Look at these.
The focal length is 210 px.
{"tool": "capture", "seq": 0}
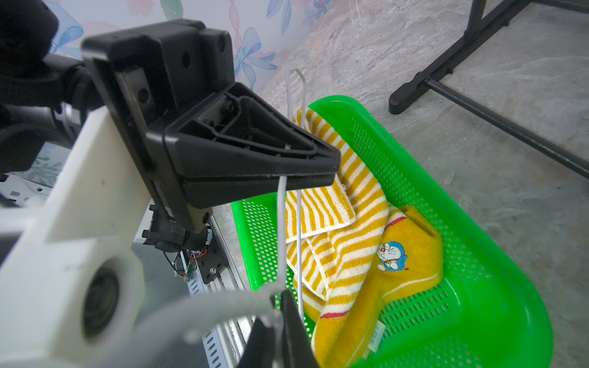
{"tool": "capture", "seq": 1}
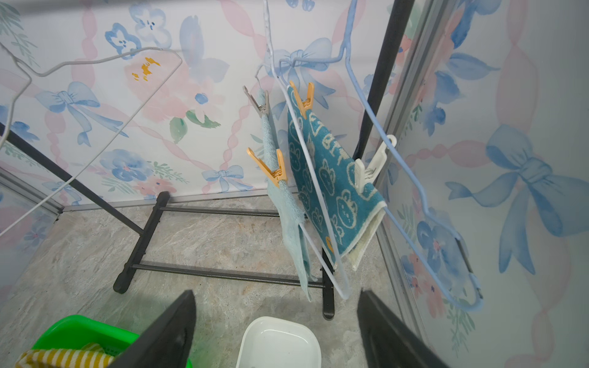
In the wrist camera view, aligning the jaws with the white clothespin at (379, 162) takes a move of 0.104 meters to the right and 0.007 meters up.
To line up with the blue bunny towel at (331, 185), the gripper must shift right.
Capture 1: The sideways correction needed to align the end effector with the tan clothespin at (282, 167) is 0.002 meters to the left.
